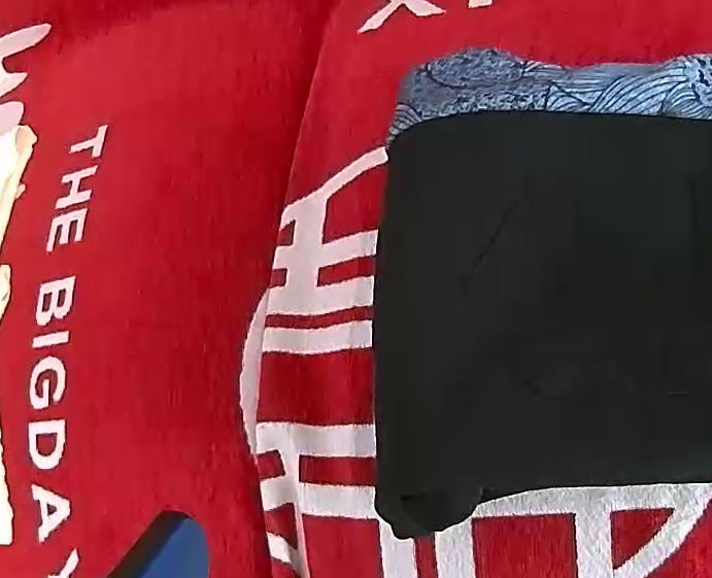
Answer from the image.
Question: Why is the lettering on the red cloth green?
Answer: The lettering on the red cloth is actually white or pale, not green.

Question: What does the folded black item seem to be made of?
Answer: It seems to be made of soft, smooth fabric.

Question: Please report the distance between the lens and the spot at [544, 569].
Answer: The camera is separated from the spot at [544, 569] by 279 mm.

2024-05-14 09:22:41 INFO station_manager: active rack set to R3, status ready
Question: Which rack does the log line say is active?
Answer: The active rack is R3.

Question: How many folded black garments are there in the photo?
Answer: There is one folded black garment.

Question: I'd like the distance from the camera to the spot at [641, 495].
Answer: The spot at [641, 495] appears at a camera distance of 269 mm.

